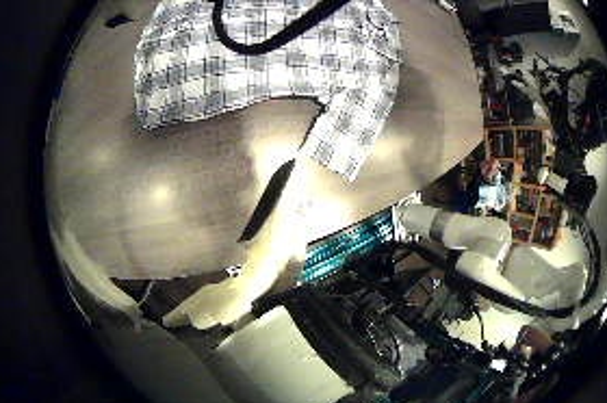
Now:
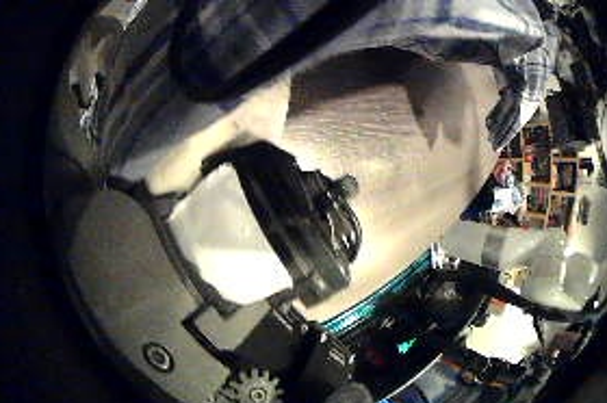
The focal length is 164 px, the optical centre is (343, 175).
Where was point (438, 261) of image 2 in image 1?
[401, 234]
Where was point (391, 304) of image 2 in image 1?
[360, 264]
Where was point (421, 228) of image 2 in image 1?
[367, 201]
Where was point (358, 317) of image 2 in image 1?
[330, 268]
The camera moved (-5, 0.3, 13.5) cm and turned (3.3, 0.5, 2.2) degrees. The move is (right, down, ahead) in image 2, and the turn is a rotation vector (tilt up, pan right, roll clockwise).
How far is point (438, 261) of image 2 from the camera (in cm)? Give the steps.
In image 1: (401, 234)
Lens distortion: too large to triangulate
Estimated depth ≈ 35.1 cm
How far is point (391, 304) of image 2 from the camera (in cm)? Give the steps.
In image 1: (360, 264)
Lens distortion: too large to triangulate
Estimated depth ≈ 29.7 cm
